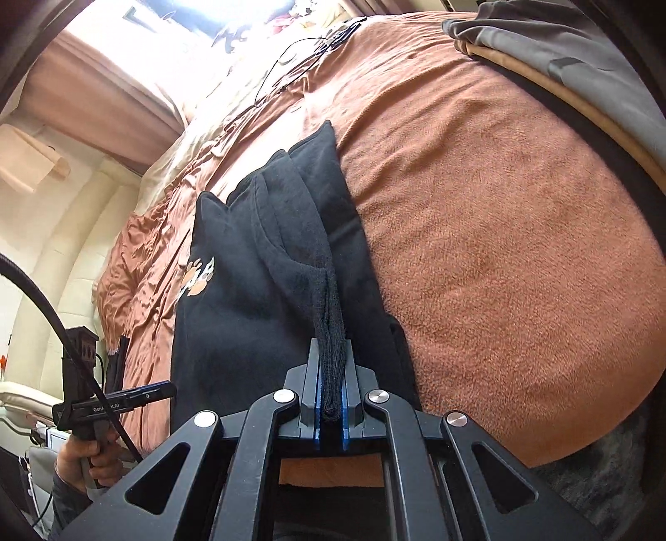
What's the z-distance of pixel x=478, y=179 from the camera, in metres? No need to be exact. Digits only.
0.17
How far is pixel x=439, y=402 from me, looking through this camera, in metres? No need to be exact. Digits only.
0.14
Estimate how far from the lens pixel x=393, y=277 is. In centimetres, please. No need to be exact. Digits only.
19
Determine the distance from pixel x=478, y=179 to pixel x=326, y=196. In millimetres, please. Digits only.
135
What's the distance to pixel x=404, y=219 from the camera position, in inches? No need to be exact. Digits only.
8
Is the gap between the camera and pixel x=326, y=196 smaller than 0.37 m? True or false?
true
